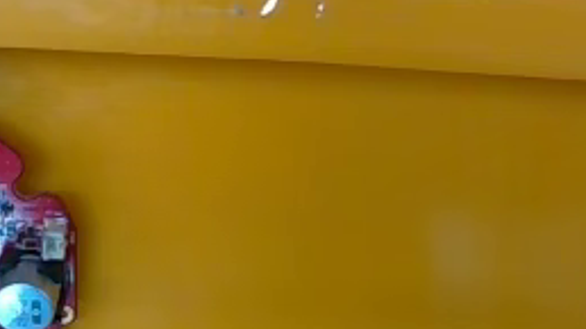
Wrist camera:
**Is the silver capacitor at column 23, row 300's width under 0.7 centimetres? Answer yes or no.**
No.

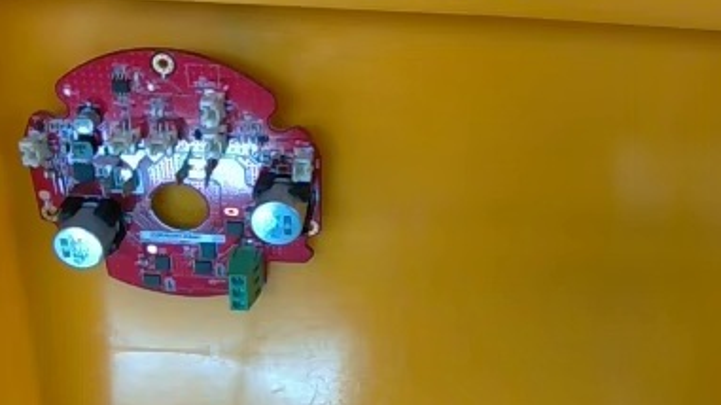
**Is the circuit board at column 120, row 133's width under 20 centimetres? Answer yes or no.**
Yes.

